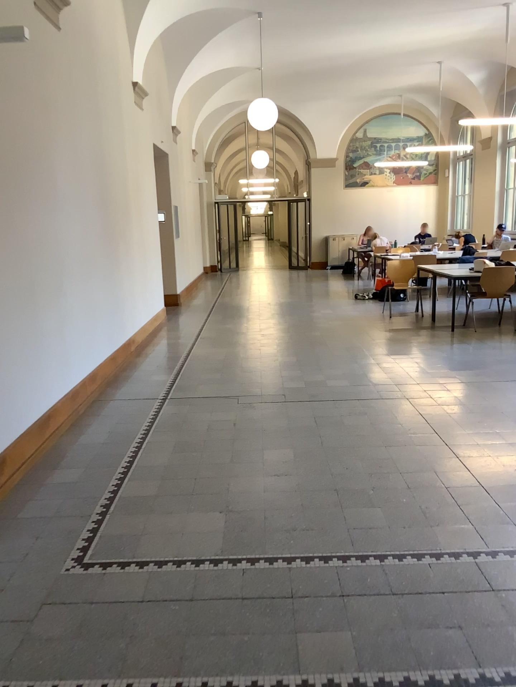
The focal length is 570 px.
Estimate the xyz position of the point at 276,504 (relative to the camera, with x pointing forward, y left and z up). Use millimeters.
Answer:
(3000, -105, -890)

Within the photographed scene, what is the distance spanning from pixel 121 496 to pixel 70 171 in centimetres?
280

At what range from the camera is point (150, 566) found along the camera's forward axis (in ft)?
8.18

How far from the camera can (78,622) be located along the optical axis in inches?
84.8

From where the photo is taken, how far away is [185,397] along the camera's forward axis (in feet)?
16.1

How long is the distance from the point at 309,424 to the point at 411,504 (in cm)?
130

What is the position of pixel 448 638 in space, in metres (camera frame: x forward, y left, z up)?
(2.02, -0.68, -1.07)

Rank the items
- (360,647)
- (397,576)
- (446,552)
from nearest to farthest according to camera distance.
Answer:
(360,647)
(397,576)
(446,552)

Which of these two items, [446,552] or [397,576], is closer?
[397,576]

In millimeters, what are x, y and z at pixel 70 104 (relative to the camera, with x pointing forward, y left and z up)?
(4715, 1549, 1919)

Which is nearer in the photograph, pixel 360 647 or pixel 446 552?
pixel 360 647

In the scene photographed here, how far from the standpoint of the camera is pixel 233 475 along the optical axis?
11.1 ft

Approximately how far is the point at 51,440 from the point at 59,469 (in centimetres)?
46

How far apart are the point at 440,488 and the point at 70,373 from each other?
2851 mm

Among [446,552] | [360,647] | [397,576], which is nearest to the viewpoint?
[360,647]

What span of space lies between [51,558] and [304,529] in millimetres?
1177

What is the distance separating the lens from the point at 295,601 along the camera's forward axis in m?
2.23

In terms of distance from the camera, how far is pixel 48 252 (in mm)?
4039

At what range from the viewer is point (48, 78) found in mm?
4191

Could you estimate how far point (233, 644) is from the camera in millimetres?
2020

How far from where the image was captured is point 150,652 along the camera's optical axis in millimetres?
1992

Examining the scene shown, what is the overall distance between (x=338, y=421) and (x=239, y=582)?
2.00m
